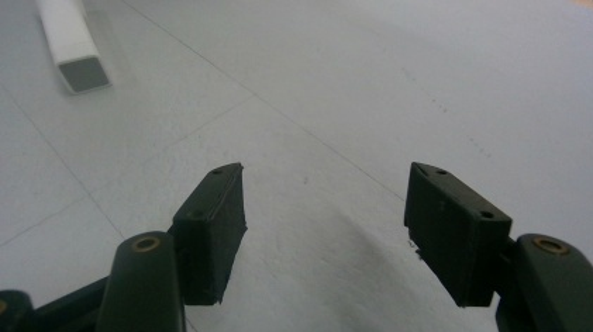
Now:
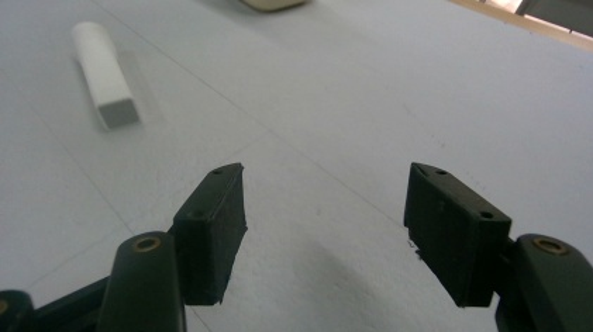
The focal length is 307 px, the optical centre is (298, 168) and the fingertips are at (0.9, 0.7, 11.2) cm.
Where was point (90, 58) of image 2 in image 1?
[50, 7]
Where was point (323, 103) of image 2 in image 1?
[314, 66]
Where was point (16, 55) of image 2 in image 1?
out of view
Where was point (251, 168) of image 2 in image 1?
[232, 133]
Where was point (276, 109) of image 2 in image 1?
[262, 71]
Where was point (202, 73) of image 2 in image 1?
[180, 34]
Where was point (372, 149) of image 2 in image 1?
[367, 114]
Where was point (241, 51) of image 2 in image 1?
[225, 11]
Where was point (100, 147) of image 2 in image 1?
[64, 110]
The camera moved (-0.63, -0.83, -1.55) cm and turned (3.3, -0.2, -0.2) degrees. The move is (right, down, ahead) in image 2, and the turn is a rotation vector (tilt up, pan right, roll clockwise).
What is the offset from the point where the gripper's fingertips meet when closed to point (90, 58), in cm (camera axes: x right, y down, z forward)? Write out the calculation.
In image 1: (50, 7)
Lens distortion: small
Corrected for the turn = (50, 7) rotated by (-3.3, 0.2, 0.2) degrees = (59, 28)
Parallax in x = 59 - 90 = -31 px
Pixels from centre = 59 - 298 = -239 px
Depth = (focal length * move right - pixels from centre * move ahead) / parallax = (307 * (-0.63) - (-239) * (-1.55)) / (-31) = (-193.41 - 370.45) / (-31) = -563.86 / (-31) = 18.2 cm
Right of the camera = (x - centre x) * depth / focal length = (90 - 298) * 18.2 / 307 = -12.3 cm
Down from the camera = (y - centre y) * depth / focal length = (58 - 168) * 18.2 / 307 = -6.5 cm
From the fingertips = (right, down, depth) - fingertips = (-12.3, -6.5, 18.2) - (0.9, 0.7, 11.2) = (-13.2, -7.2, 7.0) cm
Would closing now pinch that exact spot? no
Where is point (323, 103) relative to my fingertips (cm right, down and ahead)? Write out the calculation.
In image 1: (314, 66)
Lens distortion: small
Corrected for the turn = (314, 66) rotated by (-3.3, 0.2, 0.2) degrees = (315, 85)
Parallax in y = 85 - 103 = -18 px
Pixels from centre = 85 - 168 = -83 px
Depth = (focal length * move down - pixels from centre * move ahead) / parallax = (307 * (-0.83) - (-83) * (-1.55)) / (-18) = (-254.81 - 128.65) / (-18) = -383.46 / (-18) = 21.3 cm
Right of the camera = (x - centre x) * depth / focal length = (323 - 298) * 21.3 / 307 = 1.7 cm
Down from the camera = (y - centre y) * depth / focal length = (103 - 168) * 21.3 / 307 = -4.5 cm
From the fingertips = (right, down, depth) - fingertips = (1.7, -4.5, 21.3) - (0.9, 0.7, 11.2) = (0.8, -5.2, 10.1) cm
Would closing now pinch that exact spot? no
